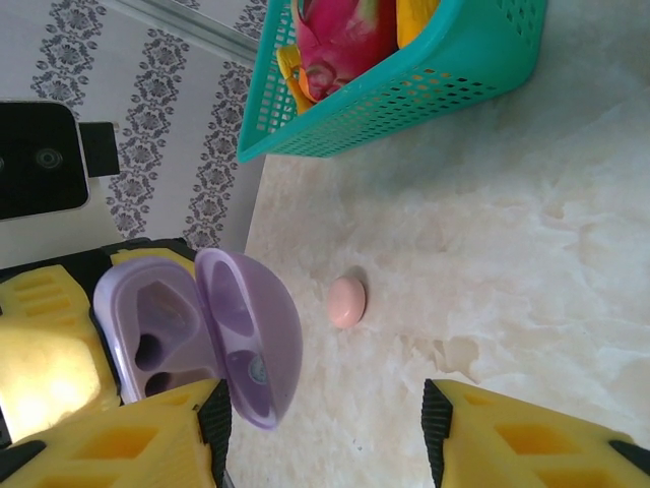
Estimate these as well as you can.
Would the centre of the photo get closer to the pale purple charging case at 177,330 if the pale purple charging case at 177,330 were nudged slightly leftward?
No.
Between saying the teal basket at 474,53 is on the photo's right and saying it is on the photo's left, which is the mistake, the first or the second?
The second.
With col = 1 - int(2 * x / width), which index would the pale purple charging case at 177,330 get, column 1 or column 0?
Column 1.
